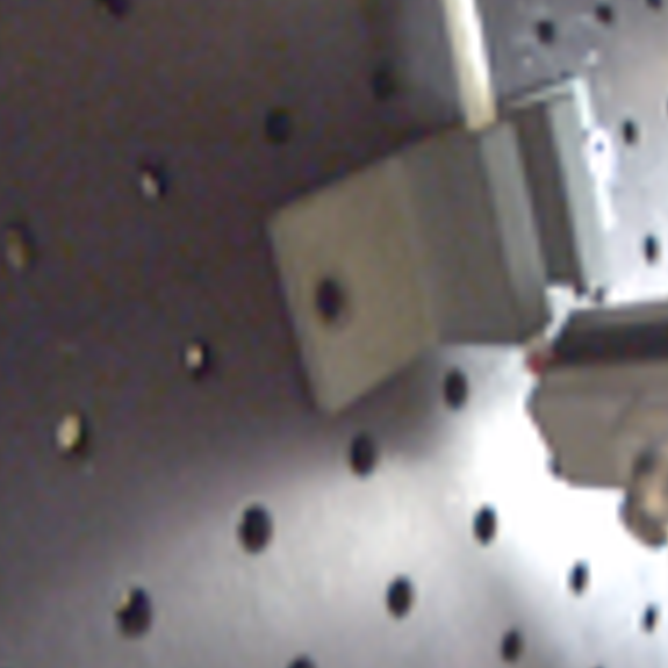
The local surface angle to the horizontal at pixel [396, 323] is 2 degrees.
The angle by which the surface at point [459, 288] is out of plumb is 1 degree.
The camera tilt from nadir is 30 degrees.
